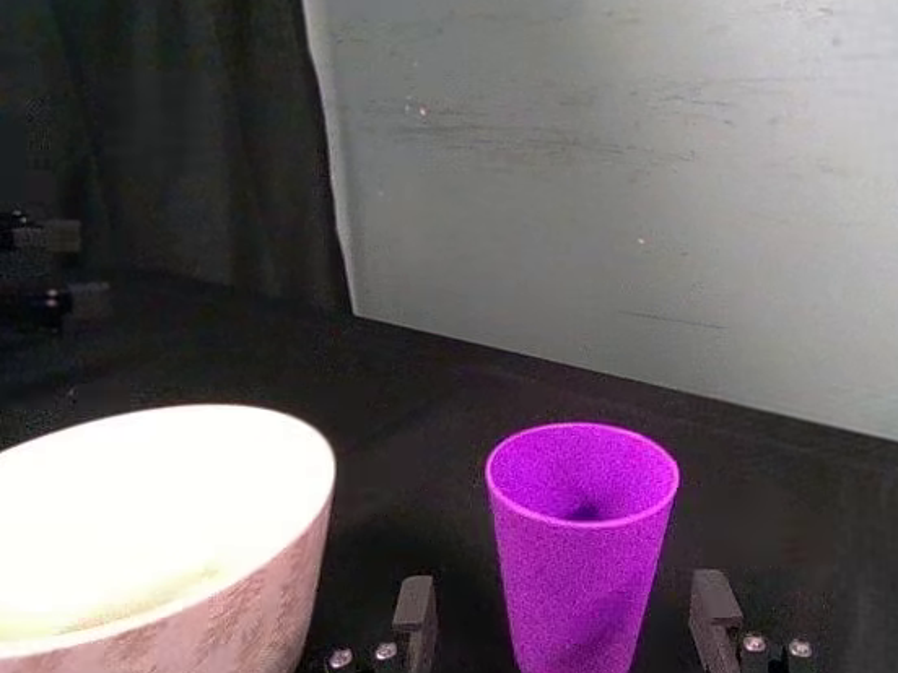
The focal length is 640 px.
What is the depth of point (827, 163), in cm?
62.0
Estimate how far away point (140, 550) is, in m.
0.261
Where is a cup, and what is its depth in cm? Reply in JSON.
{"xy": [579, 491], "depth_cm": 24.9}
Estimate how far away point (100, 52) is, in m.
0.747
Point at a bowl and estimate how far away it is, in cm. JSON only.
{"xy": [165, 529], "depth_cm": 26.7}
